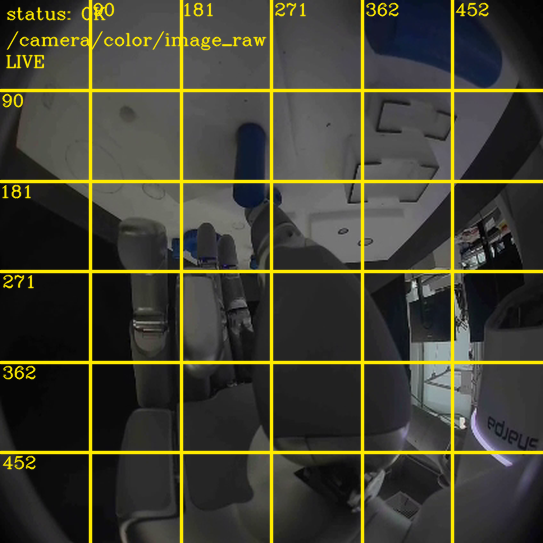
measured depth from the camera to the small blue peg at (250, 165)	77mm
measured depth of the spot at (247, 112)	75mm
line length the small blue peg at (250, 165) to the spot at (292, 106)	44mm
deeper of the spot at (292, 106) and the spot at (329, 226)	the spot at (329, 226)
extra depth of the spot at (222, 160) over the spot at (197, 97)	39mm
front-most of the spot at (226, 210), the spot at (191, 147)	the spot at (191, 147)
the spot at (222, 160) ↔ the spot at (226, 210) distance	66mm
